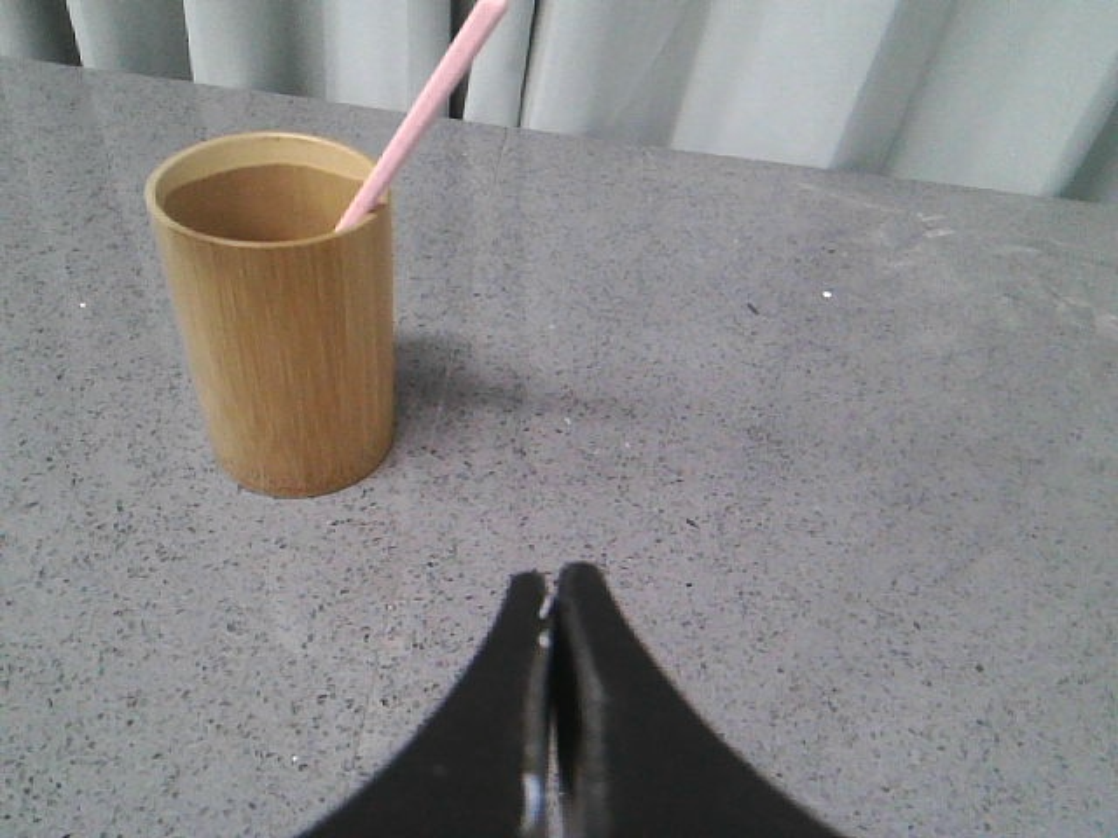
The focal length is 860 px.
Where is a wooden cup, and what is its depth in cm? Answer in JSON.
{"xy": [282, 297], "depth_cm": 29.4}
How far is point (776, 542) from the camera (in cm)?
38.2
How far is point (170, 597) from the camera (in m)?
0.328
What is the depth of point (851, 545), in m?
0.385
